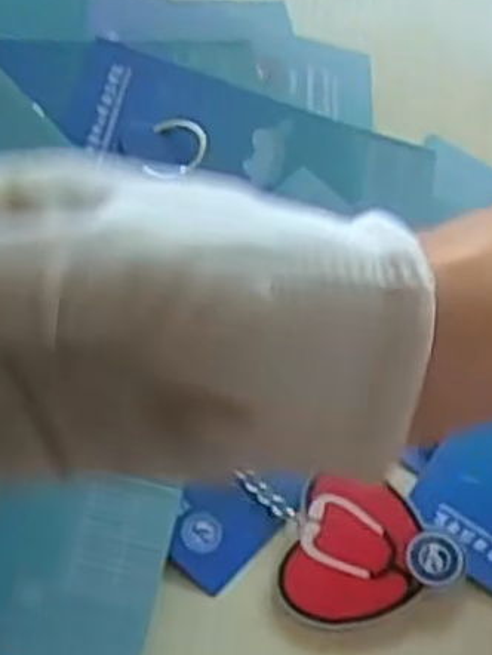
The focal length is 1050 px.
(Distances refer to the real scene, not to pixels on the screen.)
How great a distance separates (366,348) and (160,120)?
0.620ft

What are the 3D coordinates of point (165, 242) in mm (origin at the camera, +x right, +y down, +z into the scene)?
(-15, -16, 201)

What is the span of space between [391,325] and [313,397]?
0.89 inches

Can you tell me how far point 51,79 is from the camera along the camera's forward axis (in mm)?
370

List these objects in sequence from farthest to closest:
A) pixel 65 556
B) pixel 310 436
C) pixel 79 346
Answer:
pixel 65 556, pixel 310 436, pixel 79 346

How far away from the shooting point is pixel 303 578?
30.9 cm

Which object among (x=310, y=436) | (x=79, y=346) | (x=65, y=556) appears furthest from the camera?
(x=65, y=556)

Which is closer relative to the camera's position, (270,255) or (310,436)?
(270,255)

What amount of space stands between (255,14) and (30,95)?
11.8 centimetres

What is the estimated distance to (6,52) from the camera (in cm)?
37.1

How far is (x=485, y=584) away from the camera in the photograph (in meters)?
0.314

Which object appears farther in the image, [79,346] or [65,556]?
[65,556]

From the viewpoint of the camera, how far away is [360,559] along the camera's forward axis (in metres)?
0.311

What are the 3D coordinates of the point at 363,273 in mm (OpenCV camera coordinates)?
(23, -11, 212)

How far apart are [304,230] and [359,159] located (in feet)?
0.588

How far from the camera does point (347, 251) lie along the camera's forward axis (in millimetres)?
215

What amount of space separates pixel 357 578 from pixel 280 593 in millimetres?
23

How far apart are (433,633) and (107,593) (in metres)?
0.095

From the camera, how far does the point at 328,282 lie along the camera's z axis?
0.208m

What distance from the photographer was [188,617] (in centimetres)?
30.2

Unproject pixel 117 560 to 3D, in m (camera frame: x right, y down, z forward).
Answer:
(-0.036, 0.066, 0.294)

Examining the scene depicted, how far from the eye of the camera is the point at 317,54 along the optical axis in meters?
0.435
